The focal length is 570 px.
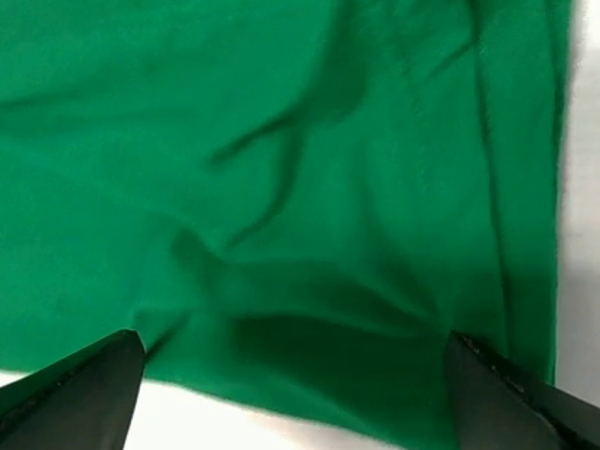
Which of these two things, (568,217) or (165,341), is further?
(165,341)

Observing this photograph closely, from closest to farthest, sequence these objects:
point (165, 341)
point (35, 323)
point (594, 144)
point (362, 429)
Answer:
point (594, 144) < point (362, 429) < point (165, 341) < point (35, 323)

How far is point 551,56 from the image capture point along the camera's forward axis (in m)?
0.121

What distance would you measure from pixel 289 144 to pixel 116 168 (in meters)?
0.061

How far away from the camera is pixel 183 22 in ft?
0.510

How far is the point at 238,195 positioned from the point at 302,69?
0.133 ft

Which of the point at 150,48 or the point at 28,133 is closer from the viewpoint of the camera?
the point at 150,48

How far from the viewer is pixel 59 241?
203 millimetres

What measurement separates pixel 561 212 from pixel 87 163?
141 millimetres

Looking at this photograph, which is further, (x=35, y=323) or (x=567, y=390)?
(x=35, y=323)

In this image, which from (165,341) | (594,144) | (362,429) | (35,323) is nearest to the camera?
(594,144)

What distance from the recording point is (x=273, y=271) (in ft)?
0.556

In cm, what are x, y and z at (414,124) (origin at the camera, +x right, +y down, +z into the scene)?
(2.8, -2.4, 13.9)

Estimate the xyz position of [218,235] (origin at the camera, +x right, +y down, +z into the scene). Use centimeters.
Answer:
(-2.4, 0.4, 17.2)

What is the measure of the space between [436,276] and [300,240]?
1.55 inches

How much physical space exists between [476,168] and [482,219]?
1.3 cm

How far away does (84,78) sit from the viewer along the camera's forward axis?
0.175m

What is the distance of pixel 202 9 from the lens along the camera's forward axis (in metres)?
0.152

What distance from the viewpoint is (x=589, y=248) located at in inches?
5.16

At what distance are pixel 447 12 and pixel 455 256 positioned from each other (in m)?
0.057

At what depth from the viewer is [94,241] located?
196 millimetres

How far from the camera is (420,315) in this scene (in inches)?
6.06

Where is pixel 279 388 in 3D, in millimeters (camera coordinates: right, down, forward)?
(-7, 54, 181)
